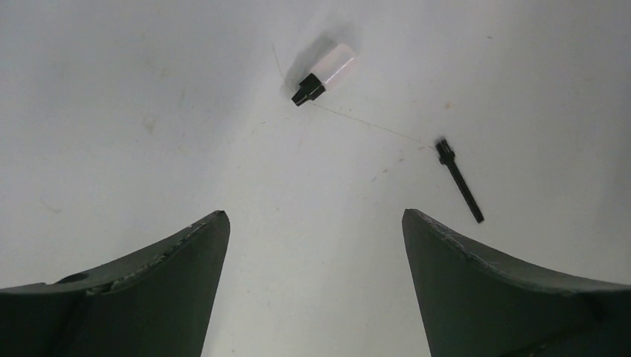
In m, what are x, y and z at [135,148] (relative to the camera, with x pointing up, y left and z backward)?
(0.022, 0.133, -0.231)

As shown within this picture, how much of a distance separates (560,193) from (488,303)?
0.270 m

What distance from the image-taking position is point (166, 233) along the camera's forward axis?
24.3 cm

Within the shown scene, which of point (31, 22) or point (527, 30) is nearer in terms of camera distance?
point (31, 22)

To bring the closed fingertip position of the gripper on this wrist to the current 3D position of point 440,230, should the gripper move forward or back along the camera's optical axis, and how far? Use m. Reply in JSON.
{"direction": "back", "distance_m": 0.038}

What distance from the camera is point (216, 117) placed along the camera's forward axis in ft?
0.771

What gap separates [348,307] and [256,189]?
128 mm

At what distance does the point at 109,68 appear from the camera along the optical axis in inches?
8.70

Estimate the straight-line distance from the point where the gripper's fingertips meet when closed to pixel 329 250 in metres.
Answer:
0.119

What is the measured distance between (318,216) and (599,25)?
11.02 inches

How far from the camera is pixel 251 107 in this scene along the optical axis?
23.7 centimetres

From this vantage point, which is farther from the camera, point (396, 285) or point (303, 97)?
point (396, 285)

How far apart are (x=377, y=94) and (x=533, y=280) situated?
20.0cm

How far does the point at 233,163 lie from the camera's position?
241 millimetres

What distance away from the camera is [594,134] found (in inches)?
10.87

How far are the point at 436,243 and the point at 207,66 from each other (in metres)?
0.199

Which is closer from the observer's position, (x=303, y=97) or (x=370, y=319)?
(x=303, y=97)

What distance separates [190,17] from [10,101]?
13.5 cm

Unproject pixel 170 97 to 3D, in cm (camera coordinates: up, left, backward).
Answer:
(5.9, 10.6, -22.9)

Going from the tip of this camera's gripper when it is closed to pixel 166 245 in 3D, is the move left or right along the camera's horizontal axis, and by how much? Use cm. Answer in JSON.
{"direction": "left", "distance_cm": 4.6}

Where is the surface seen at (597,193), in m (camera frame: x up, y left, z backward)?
(-0.013, -0.252, -0.285)

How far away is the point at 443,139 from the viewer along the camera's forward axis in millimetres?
258

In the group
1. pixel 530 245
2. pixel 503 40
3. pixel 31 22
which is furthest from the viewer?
pixel 530 245

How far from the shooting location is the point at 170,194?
0.239 meters

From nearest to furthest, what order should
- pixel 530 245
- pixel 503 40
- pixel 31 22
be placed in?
pixel 31 22
pixel 503 40
pixel 530 245

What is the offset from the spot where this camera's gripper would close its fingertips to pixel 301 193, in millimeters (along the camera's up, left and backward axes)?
(7, 11, -102)

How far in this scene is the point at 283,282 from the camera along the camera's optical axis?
0.261 metres
